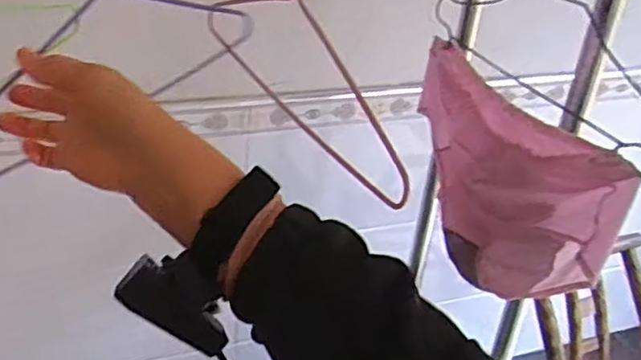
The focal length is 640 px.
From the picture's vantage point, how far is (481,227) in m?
0.844

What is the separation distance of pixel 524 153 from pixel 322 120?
2.455ft

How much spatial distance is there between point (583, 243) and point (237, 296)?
45.3 centimetres

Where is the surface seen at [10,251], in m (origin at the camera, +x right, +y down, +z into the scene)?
(-0.688, 0.159, 1.359)

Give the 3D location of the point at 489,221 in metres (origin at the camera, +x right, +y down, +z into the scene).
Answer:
(0.209, 0.051, 0.831)

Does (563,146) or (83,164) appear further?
(563,146)

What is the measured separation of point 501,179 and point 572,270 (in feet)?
0.478

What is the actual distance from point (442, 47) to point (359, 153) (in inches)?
24.47

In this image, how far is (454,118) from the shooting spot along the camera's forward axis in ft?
2.812

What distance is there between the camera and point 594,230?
689mm

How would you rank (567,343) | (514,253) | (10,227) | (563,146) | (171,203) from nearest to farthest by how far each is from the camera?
(171,203) → (563,146) → (514,253) → (10,227) → (567,343)

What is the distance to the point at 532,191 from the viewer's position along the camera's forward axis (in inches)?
29.97

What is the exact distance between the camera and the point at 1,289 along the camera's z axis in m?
1.373

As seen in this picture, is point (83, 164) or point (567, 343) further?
point (567, 343)

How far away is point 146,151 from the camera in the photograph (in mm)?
388

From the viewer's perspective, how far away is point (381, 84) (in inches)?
54.95

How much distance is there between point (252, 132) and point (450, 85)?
607mm

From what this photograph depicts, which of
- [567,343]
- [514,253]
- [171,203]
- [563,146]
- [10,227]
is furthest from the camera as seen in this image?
[567,343]

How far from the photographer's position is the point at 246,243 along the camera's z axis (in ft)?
1.220

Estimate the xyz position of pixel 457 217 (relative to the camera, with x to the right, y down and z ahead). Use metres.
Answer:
(0.179, 0.048, 0.875)

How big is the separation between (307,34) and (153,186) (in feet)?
3.313

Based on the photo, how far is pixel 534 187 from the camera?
756 mm

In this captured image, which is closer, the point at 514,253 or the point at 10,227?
the point at 514,253
